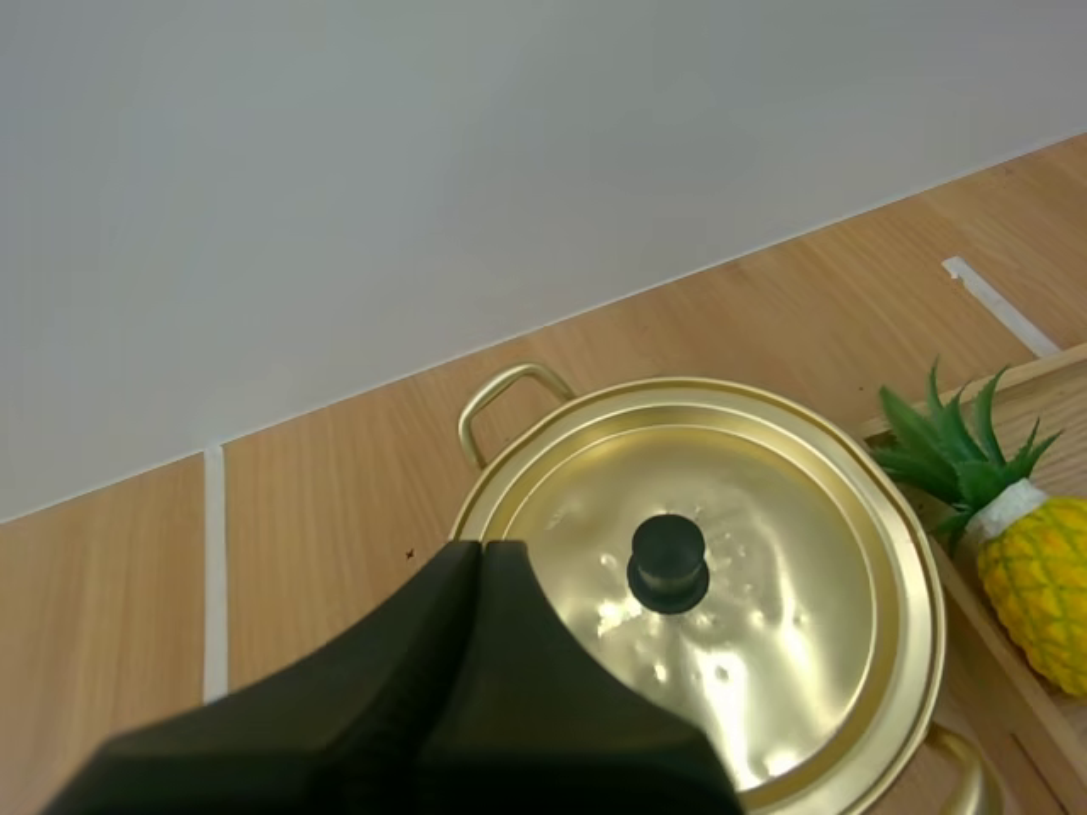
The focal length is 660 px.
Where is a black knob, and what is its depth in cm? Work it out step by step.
Location: (668, 561)
Opposite edges: (668, 515), (668, 613)
Apparent size = 613 - 515 = 98 px
Real size ~ 3.5 cm
Distance from the camera = focal length * real size / apparent size = 660 * 3.5 / 98 = 23.6 cm
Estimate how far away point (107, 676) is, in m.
0.34
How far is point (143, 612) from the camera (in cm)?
36.4
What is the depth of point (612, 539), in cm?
25.5
